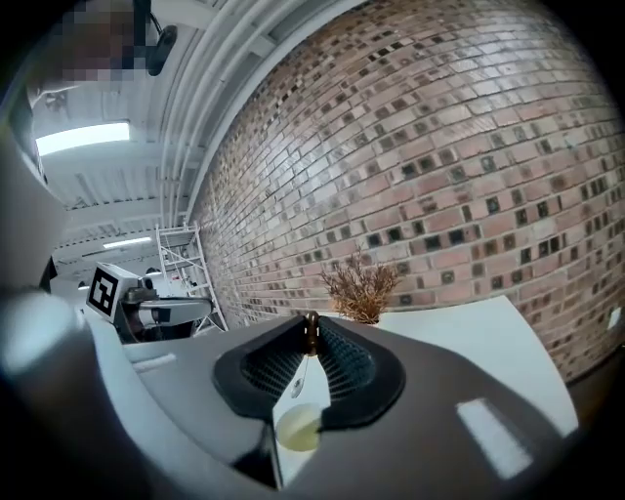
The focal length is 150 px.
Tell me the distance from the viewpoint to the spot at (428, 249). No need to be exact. 40 centimetres
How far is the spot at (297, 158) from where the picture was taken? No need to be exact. 64 centimetres
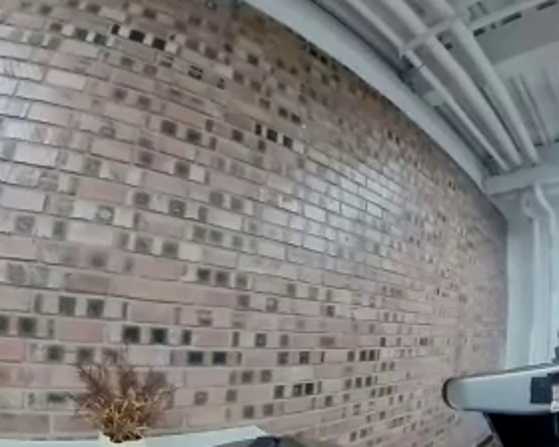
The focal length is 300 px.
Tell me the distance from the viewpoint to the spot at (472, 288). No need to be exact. 202 centimetres
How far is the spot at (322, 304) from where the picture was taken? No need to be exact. 109 centimetres
